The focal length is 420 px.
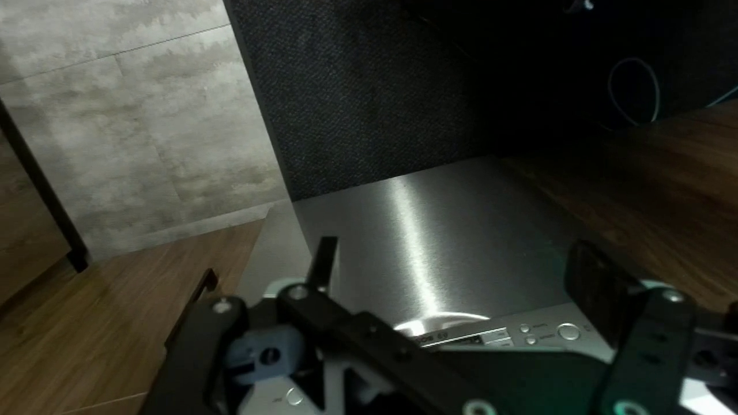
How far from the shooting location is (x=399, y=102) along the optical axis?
1111 mm

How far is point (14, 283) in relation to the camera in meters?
0.910

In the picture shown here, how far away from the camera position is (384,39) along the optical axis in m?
1.057

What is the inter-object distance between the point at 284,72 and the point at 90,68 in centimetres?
46.6

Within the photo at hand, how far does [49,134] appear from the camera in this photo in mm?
1081

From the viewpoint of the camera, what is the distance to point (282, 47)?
105.2 centimetres

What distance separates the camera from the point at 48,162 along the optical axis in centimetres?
110.5

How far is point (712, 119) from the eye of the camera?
1.046m

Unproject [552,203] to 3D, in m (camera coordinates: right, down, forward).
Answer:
(0.327, -0.010, 0.767)

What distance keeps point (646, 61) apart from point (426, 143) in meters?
0.612

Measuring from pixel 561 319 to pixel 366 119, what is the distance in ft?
2.541

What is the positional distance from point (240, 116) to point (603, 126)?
981 mm

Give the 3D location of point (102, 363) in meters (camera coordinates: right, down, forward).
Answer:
(-0.417, 0.241, 0.657)

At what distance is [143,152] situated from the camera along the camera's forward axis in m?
1.113

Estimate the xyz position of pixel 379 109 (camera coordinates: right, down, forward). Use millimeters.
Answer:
(20, -261, 1115)

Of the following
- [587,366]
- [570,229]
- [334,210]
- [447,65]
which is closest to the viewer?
[587,366]

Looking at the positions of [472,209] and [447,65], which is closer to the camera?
[472,209]

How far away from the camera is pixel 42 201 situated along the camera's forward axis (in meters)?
1.071

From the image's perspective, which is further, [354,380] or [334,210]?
[334,210]

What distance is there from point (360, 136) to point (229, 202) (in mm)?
407

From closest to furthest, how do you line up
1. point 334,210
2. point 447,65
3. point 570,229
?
point 570,229
point 334,210
point 447,65

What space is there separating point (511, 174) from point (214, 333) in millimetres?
924

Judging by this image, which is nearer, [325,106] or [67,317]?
[67,317]
